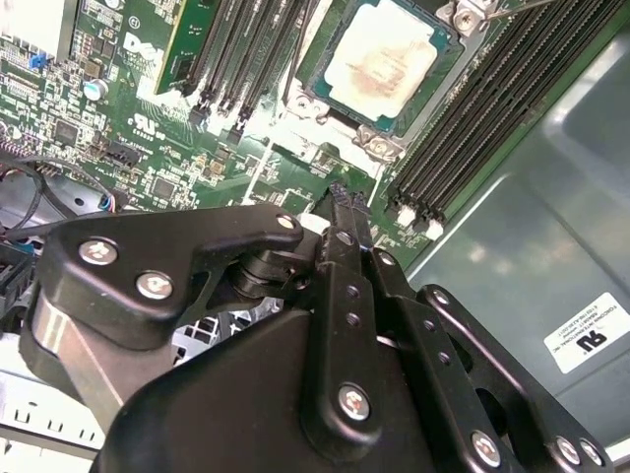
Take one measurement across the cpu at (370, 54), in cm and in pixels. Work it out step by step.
True size: about 4.3 cm
Endpoints: (341, 37), (419, 84)
Size in the image = sqrt((419 - 341)^2 + (84 - 37)^2) = 91 px
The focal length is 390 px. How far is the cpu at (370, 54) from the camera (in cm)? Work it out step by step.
Depth = focal length * true size / size in the image = 390 * 4.3 / 91 = 18.4 cm
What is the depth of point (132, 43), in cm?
18.8
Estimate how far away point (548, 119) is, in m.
0.202
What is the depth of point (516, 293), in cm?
17.6
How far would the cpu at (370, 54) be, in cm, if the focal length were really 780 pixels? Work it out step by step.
Depth = focal length * true size / size in the image = 780 * 4.3 / 91 = 36.9 cm
